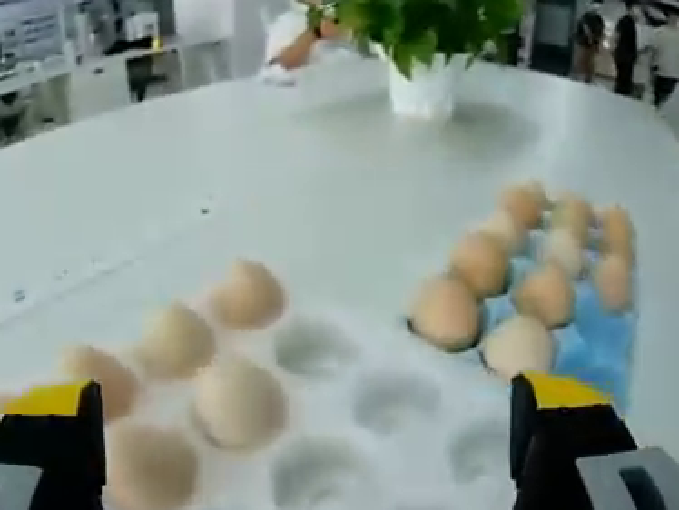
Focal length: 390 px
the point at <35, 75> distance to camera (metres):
1.725
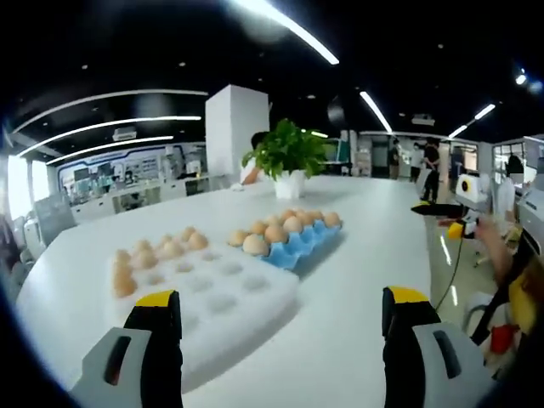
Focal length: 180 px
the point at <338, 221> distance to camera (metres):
0.394
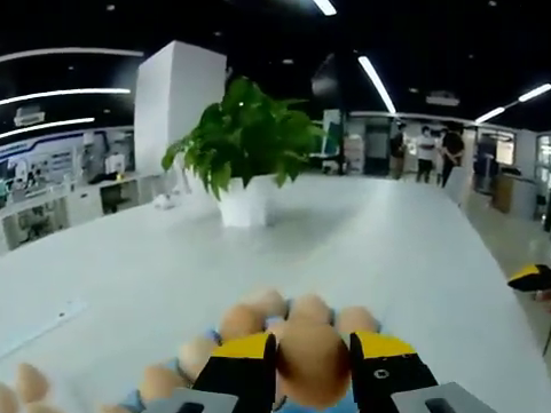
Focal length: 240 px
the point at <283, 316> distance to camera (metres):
0.222
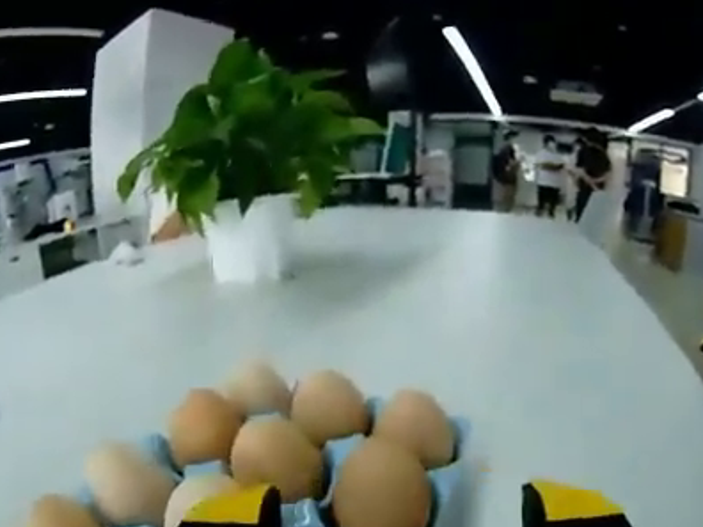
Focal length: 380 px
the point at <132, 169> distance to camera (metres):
0.546
